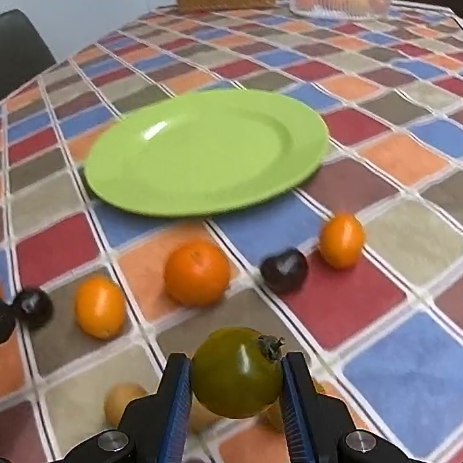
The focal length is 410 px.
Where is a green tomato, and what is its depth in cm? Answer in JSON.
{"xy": [236, 373], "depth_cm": 10.7}
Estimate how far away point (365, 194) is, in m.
0.31
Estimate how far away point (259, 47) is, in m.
0.62
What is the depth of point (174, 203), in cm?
30.0
